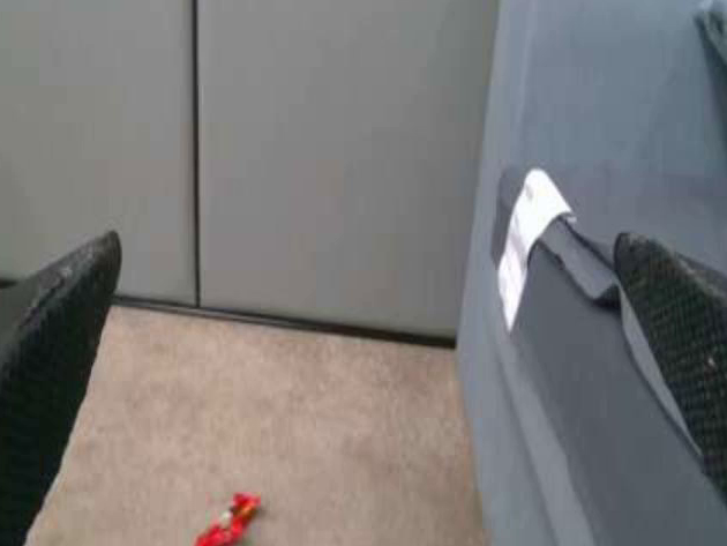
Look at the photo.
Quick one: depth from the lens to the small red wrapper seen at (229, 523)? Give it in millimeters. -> Around 576 mm
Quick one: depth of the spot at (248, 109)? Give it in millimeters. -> Around 759 mm
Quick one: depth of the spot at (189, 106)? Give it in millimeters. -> Around 765 mm
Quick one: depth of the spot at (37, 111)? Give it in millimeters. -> Around 780 mm
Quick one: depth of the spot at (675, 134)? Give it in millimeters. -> Around 567 mm
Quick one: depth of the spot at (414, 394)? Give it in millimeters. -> Around 808 mm
